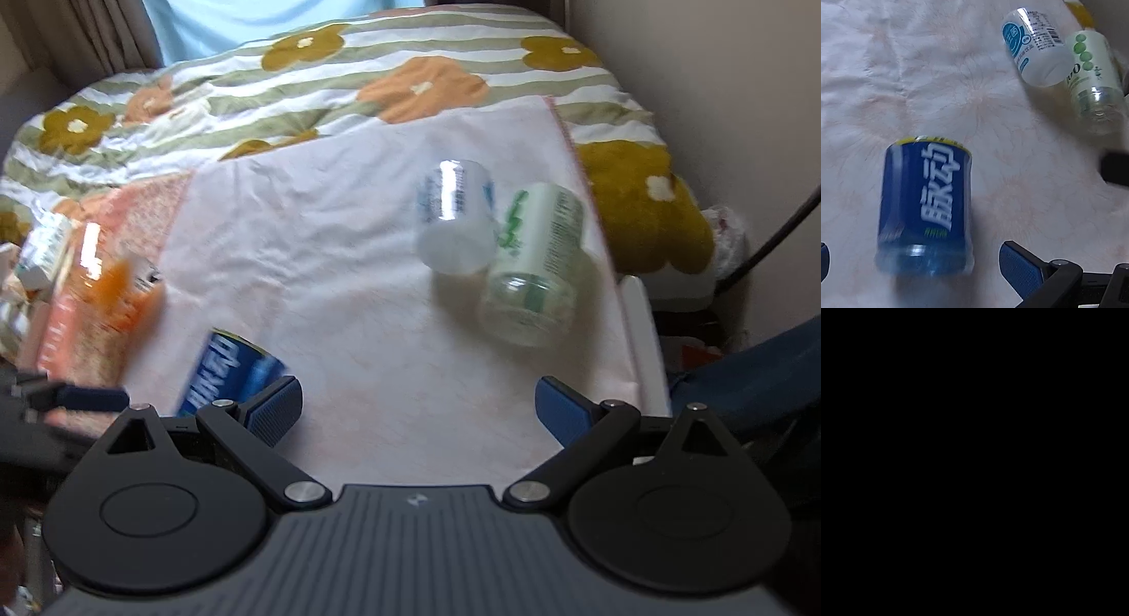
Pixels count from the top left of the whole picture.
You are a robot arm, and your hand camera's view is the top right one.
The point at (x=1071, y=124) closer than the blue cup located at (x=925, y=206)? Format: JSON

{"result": false}

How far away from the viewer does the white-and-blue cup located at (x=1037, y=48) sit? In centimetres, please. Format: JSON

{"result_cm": 28.6}

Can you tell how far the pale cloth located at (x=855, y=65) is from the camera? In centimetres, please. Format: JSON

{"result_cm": 26.9}

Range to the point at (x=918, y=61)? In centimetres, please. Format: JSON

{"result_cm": 29.5}

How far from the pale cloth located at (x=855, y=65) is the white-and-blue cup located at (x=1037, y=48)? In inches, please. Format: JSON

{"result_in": 7.0}

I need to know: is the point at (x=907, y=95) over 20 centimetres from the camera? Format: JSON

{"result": true}

